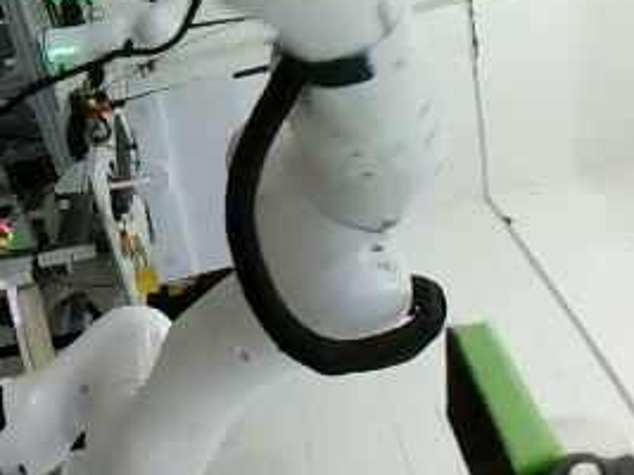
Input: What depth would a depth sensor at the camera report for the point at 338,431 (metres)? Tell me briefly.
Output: Roughly 3.43 m.
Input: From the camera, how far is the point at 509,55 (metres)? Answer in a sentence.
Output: The depth is 4.32 m.
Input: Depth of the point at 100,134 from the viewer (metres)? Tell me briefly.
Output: 2.77 m or so.
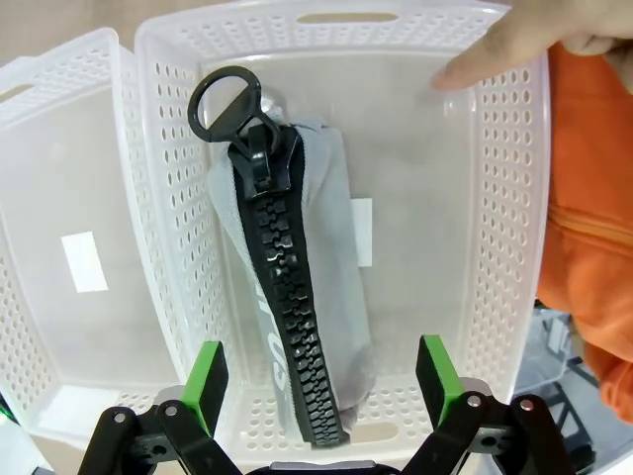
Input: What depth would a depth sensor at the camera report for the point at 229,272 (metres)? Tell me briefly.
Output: Roughly 0.26 m.
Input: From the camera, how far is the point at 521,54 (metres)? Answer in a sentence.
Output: The depth is 0.13 m.
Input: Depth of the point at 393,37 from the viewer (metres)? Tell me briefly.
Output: 0.19 m or so.
